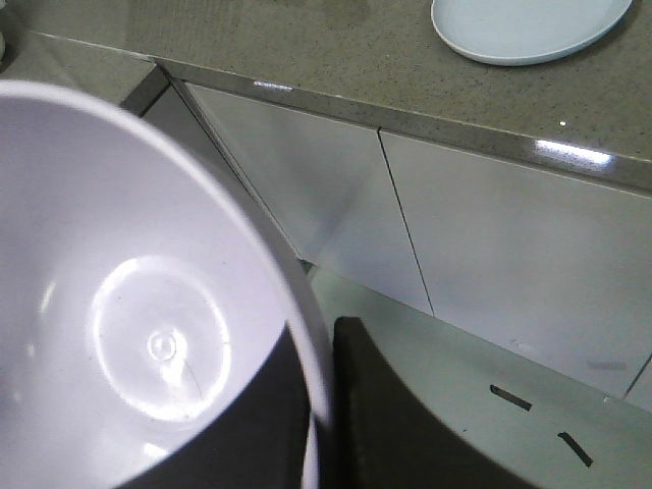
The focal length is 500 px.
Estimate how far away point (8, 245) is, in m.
0.150
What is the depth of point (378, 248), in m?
1.050
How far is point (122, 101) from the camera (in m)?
0.816
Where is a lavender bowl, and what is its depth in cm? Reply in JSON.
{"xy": [122, 306], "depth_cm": 16.3}
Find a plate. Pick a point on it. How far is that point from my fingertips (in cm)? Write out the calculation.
Where the fingertips would meet: at (328, 353), depth: about 12.0 cm
Plate: at (530, 29), depth: about 60.5 cm
Ahead = object depth - fingertip depth = 60.5 - 12.0 = 48.5 cm
Right of the fingertips: about 24.1 cm
Down from the fingertips: about -26.9 cm
Straight-line distance = sqrt(ahead^2 + right^2 + down^2) = sqrt(48.5^2 + 24.1^2 + (-26.9)^2) = 60.5 cm
